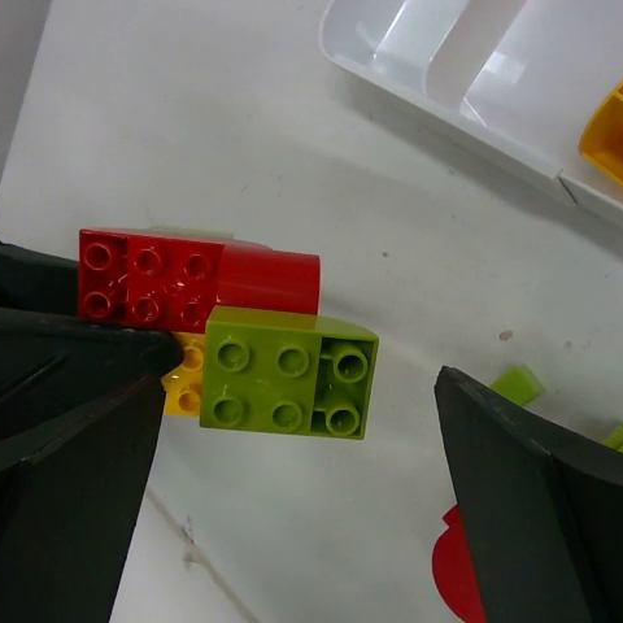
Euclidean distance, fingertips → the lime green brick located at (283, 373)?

Approximately 1.5 centimeters.

